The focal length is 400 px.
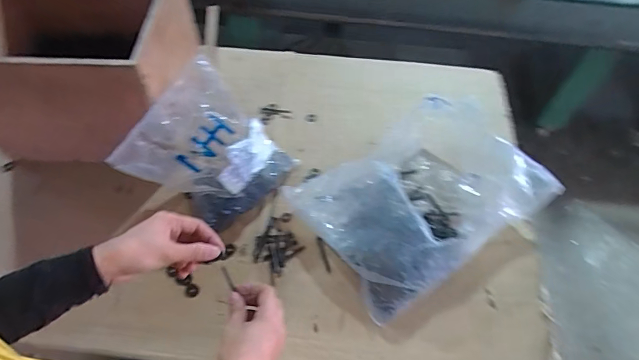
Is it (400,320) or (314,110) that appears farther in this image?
(314,110)

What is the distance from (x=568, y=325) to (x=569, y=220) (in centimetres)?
52.3

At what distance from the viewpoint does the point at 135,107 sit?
0.631 m

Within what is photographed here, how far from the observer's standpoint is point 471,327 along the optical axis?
59.6cm

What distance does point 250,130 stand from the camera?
2.145 feet

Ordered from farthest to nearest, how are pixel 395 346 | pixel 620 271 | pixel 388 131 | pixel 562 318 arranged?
1. pixel 620 271
2. pixel 562 318
3. pixel 388 131
4. pixel 395 346

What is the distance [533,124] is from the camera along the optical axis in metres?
1.718

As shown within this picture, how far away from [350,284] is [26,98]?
597 millimetres

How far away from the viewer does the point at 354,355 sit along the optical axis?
572 mm

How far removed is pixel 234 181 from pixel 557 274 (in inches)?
51.94

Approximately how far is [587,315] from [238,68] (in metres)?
1.382

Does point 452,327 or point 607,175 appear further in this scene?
point 607,175

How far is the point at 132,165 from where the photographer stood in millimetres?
622

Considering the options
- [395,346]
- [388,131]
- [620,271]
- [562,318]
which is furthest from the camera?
[620,271]

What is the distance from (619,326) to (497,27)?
3.780ft

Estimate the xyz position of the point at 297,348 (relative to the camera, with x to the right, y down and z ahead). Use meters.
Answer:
(-0.032, 0.240, 0.576)

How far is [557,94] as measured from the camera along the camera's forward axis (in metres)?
1.618

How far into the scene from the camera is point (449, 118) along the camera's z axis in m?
0.698

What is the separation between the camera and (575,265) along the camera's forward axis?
1471 millimetres

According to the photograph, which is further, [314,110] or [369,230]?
[314,110]

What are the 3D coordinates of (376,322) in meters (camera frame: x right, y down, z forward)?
(0.084, 0.211, 0.598)

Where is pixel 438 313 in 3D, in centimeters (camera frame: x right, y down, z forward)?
(18.0, 20.2, 60.8)

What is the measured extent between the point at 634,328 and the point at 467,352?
4.119 ft
